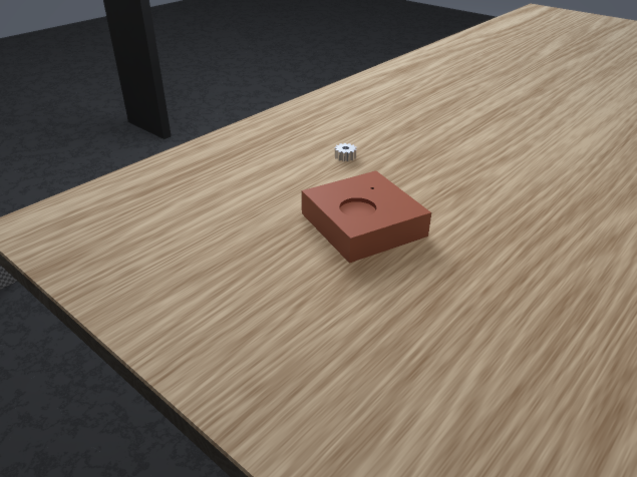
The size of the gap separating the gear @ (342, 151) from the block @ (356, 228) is 96mm.
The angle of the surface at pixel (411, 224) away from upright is 1 degree.
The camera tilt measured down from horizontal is 35 degrees.
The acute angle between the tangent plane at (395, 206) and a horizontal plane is 0 degrees.
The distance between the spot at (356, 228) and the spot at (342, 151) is 234mm.
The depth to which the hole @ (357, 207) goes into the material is 6mm.
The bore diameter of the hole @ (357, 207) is 44mm.
